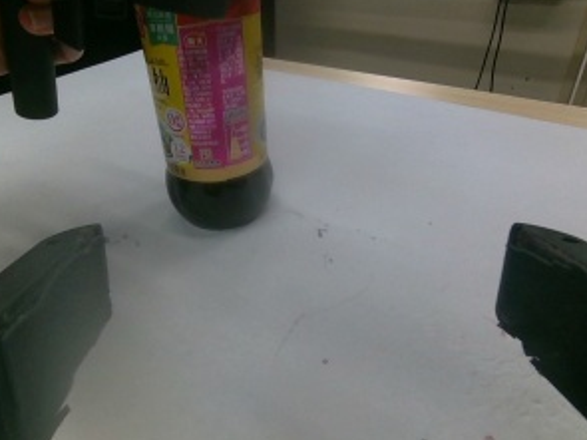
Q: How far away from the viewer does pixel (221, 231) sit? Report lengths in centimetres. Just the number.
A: 25.8
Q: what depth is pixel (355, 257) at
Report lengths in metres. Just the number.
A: 0.235
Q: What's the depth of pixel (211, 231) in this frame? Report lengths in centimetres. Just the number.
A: 25.8
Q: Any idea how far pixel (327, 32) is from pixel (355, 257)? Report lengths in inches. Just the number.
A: 60.0
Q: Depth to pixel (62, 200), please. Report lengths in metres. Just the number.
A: 0.295
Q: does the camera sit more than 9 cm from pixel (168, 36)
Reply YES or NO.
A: YES
